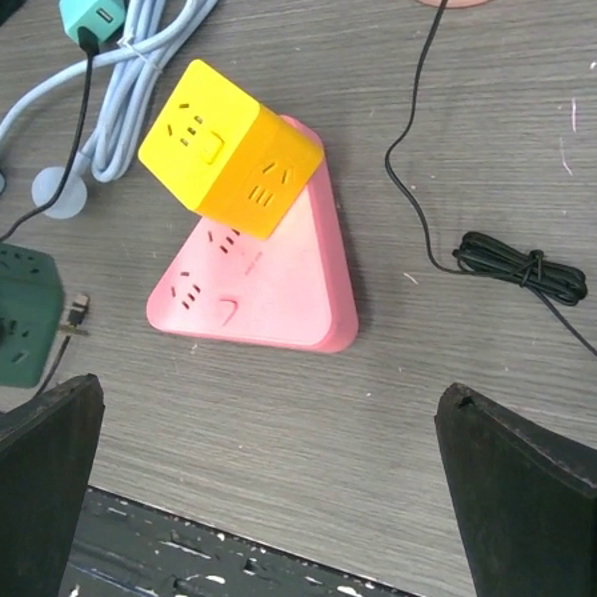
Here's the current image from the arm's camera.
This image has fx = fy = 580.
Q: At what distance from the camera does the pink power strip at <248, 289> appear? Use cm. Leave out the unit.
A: 32.2
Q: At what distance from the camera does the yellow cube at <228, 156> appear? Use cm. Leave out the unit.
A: 26.3
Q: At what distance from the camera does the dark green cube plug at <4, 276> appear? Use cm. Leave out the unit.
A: 25.6
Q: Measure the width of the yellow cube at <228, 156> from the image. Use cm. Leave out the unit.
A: 8.0
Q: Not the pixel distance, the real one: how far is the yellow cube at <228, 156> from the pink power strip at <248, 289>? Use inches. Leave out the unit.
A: 3.2
